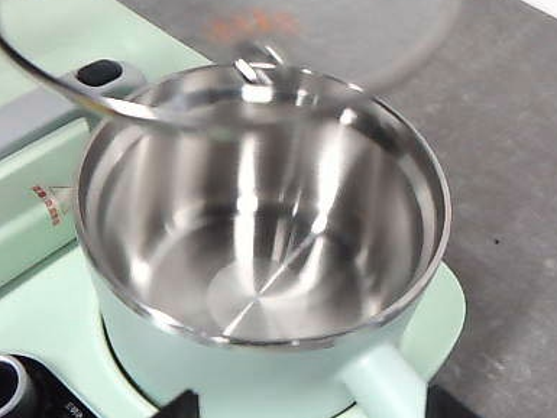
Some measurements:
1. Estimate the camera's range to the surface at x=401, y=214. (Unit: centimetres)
Roughly 30.6 centimetres.
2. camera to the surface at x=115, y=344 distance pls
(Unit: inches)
Roughly 11.8 inches.
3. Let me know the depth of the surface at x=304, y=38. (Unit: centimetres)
Maybe 59.2 centimetres.
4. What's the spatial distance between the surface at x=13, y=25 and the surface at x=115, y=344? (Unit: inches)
I'd say 9.1 inches.
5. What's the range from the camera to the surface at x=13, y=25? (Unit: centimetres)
I'd say 42.2 centimetres.
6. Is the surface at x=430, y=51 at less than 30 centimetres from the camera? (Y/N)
N
